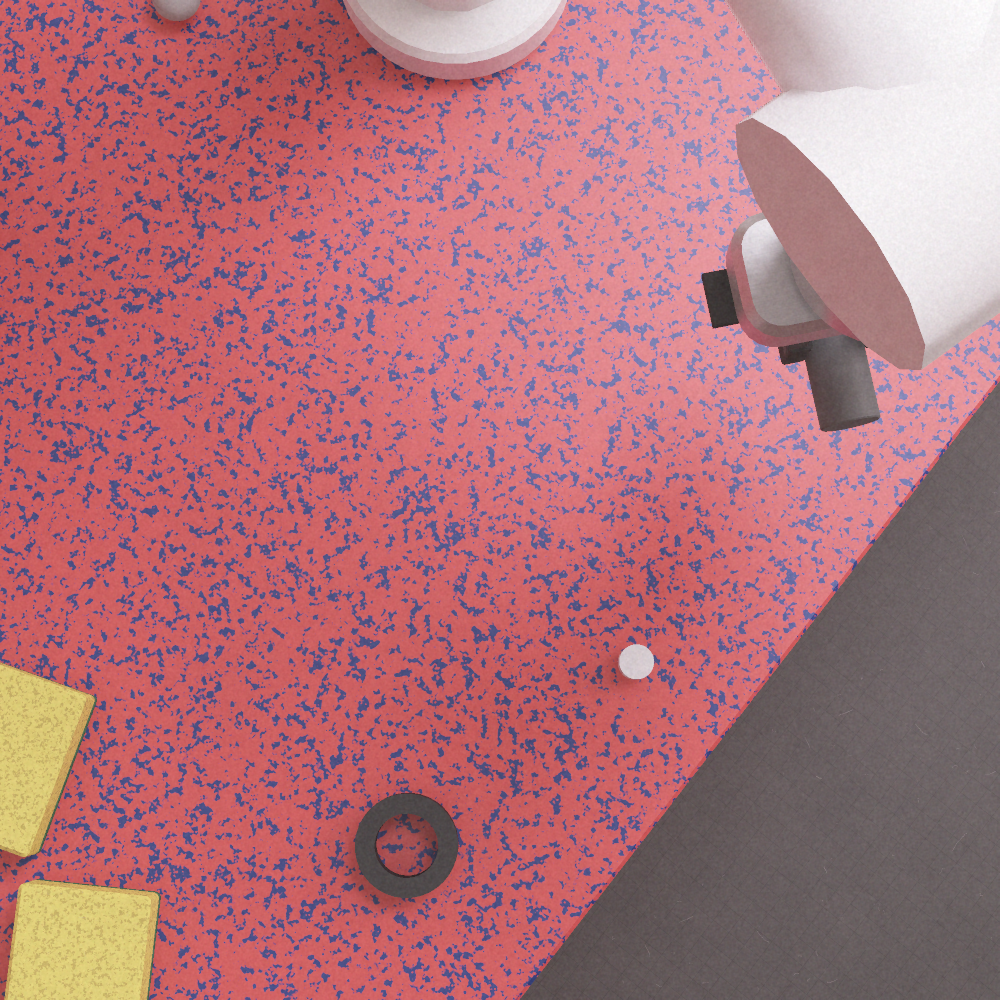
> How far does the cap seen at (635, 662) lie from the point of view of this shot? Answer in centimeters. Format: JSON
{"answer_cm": 109.5}
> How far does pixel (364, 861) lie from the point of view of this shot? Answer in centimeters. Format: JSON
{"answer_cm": 107.8}
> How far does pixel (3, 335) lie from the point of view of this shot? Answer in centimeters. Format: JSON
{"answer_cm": 112.6}
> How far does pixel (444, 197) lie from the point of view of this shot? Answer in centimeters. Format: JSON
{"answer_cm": 113.5}
